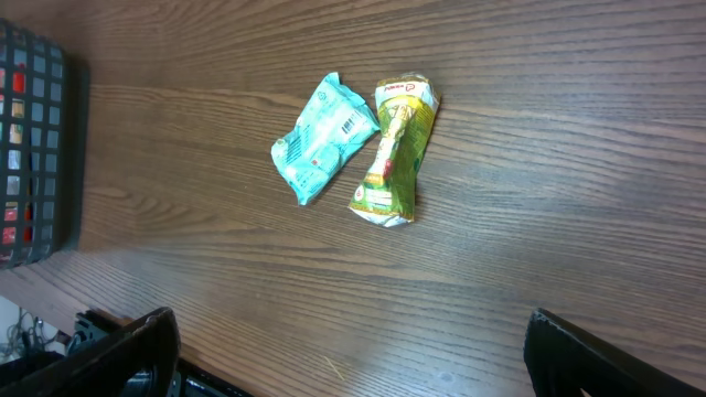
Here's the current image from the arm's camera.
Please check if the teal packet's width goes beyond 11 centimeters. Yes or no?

no

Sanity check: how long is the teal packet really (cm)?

11.6

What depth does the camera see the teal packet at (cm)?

36.8

